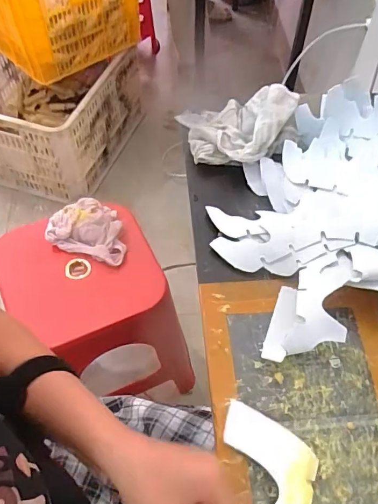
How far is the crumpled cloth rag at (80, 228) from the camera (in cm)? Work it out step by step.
Edge pixels: (48, 221), (126, 246)
Real size ≈ 16.0 cm
Apparent size = √((126 - 48)² + (246 - 221)²) = 82 px
Focal length ≈ 420 px
Distance = focal length × real size / apparent size = 420 × 16.0 / 82 = 82.0 cm
